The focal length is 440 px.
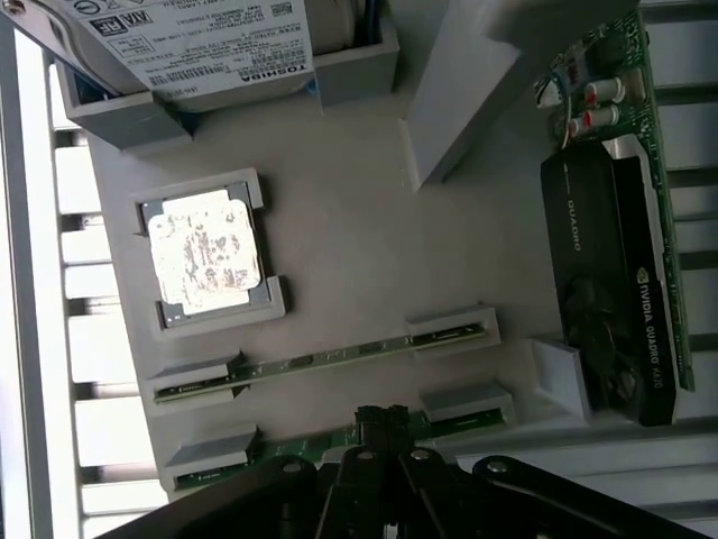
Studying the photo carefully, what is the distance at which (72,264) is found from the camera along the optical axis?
0.680 ft

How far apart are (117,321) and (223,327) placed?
0.059 m

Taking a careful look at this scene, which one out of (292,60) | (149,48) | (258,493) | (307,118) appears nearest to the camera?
(258,493)

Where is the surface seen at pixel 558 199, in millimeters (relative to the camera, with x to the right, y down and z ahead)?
(74, -28, 163)

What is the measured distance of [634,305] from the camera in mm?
130

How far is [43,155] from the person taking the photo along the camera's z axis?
20.6 cm

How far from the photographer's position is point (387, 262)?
20.1 centimetres

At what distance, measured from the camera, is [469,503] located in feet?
0.276

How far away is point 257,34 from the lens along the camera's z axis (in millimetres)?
143

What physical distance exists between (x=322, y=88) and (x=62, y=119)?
0.419 ft

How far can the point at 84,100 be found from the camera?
163 millimetres

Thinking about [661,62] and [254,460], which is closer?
[254,460]

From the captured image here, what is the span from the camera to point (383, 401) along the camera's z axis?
20.1cm

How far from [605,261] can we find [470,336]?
0.192 feet

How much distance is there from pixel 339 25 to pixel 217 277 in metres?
0.108

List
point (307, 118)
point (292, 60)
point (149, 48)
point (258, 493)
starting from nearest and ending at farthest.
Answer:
point (258, 493), point (149, 48), point (292, 60), point (307, 118)

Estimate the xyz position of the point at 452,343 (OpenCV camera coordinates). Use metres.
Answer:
(0.039, 0.028, 0.180)

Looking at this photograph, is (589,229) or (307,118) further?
(307,118)

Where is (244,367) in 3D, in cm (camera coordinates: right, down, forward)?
(-5.0, 4.1, 19.6)

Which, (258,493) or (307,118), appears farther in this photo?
(307,118)

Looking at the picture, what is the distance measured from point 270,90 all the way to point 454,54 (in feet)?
0.316

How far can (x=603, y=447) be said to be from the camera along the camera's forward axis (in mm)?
210

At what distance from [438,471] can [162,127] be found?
17.0 centimetres
